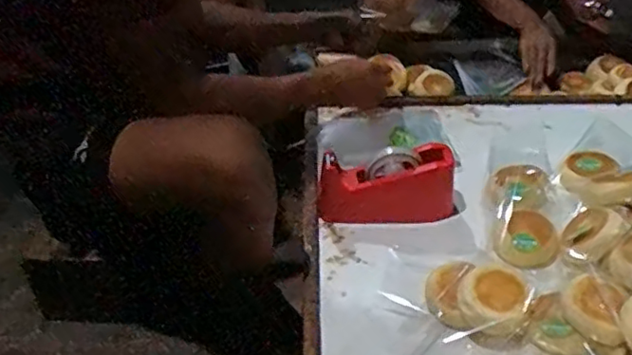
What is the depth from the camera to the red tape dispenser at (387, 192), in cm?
92.7
